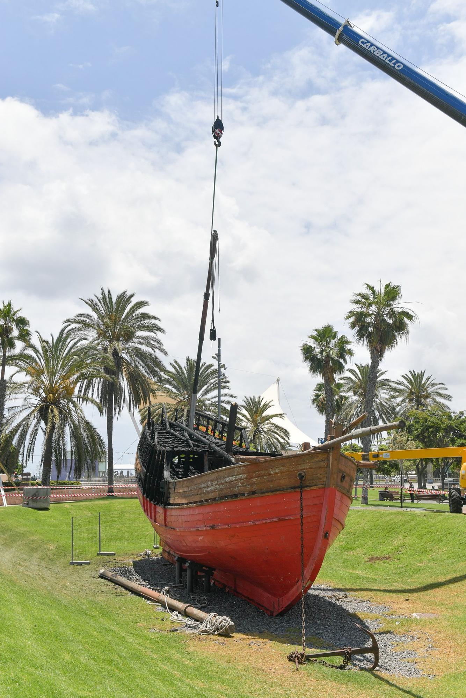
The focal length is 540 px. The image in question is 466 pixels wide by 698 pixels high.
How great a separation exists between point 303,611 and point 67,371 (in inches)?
1045

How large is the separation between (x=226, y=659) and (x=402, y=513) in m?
16.0

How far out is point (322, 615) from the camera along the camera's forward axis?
1173 centimetres

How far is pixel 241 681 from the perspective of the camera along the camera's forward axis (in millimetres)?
7738

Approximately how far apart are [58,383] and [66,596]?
22.1 m

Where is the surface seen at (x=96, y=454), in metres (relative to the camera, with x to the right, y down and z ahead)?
(-8.29, 6.42, 32.62)

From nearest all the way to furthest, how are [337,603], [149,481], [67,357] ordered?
[337,603] < [149,481] < [67,357]

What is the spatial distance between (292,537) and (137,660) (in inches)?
142

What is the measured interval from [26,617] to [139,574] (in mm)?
7947

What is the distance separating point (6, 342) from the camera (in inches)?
1292

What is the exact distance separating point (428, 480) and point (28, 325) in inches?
2283

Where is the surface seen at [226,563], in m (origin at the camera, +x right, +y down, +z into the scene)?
(-0.15, 4.82, 12.02)

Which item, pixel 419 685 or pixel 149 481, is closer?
pixel 419 685

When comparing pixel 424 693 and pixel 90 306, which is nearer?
pixel 424 693

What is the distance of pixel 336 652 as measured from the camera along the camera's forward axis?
8.66 m

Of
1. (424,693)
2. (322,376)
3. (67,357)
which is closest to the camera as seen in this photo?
(424,693)

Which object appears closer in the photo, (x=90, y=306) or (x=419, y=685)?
(x=419, y=685)

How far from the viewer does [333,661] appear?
907 centimetres

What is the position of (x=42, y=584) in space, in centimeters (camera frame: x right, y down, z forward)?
(-445, 551, 1250)

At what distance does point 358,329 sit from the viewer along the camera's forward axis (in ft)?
113

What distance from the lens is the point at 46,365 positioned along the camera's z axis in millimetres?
32656

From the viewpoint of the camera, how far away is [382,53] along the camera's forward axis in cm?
1917

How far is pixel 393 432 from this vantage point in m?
58.0
